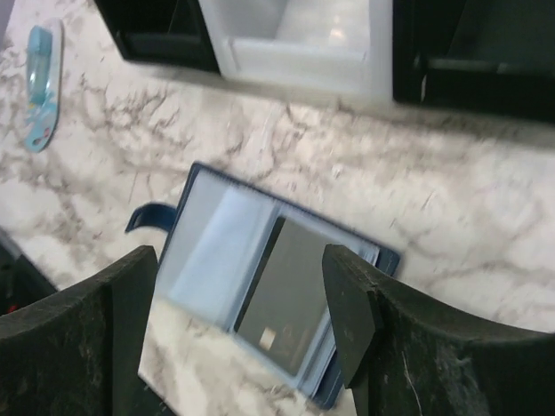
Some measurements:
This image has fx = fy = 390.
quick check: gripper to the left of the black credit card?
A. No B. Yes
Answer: B
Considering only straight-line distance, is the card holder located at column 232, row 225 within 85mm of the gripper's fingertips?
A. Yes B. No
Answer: B
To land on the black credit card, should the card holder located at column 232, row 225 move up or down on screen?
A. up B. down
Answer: B
